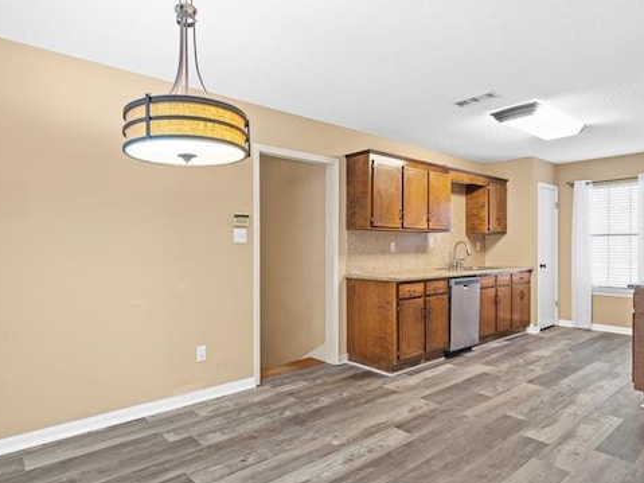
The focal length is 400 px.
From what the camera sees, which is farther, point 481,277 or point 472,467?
point 481,277

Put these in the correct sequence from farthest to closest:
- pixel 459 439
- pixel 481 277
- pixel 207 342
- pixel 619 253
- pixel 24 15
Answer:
pixel 619 253, pixel 481 277, pixel 207 342, pixel 459 439, pixel 24 15

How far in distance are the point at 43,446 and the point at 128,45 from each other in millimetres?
2663

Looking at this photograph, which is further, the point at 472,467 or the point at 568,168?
the point at 568,168

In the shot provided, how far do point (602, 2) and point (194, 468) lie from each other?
3417 millimetres

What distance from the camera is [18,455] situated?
7.48 ft

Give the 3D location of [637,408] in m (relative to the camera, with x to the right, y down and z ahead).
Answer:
(2.41, 1.29, 3.36)

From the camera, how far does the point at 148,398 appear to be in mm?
2932

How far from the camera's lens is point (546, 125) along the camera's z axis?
14.3ft

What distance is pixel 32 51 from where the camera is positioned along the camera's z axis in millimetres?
2490

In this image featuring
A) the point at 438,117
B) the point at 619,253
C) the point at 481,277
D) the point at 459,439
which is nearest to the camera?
the point at 459,439

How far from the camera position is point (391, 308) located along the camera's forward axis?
404cm

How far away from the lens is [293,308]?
4.89 m

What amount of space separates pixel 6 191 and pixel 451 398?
3.62 meters

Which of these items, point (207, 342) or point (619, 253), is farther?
point (619, 253)

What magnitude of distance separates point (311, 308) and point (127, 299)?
89.4 inches

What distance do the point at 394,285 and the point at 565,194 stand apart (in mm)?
4279

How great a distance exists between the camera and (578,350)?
16.8ft

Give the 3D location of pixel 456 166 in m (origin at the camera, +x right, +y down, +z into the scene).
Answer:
(1.93, -1.09, 6.19)

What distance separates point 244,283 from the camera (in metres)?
3.57

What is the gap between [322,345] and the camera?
4.56 metres

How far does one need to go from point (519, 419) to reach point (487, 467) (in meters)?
0.84

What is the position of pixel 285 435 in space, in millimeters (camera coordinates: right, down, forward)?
(-254, 1315, 2693)
